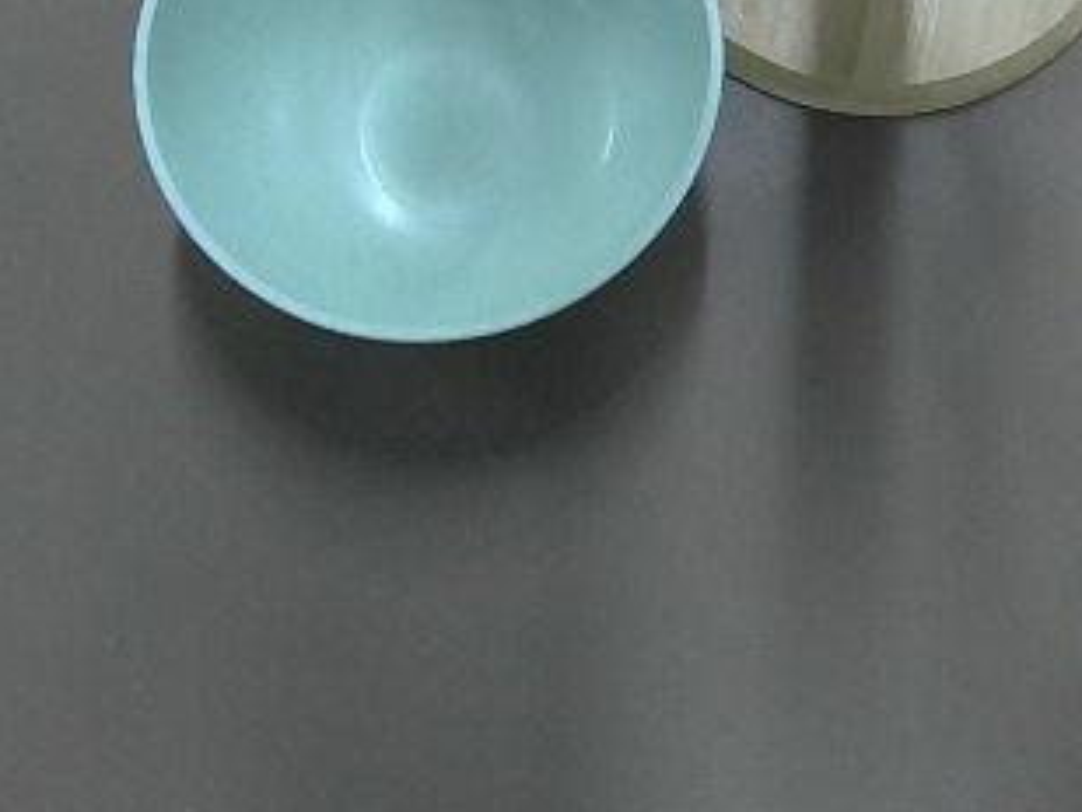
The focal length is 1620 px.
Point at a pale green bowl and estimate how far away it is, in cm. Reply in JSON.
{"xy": [428, 36], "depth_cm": 42.2}
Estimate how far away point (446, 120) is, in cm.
42.0
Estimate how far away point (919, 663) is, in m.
0.405
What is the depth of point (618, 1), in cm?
40.7
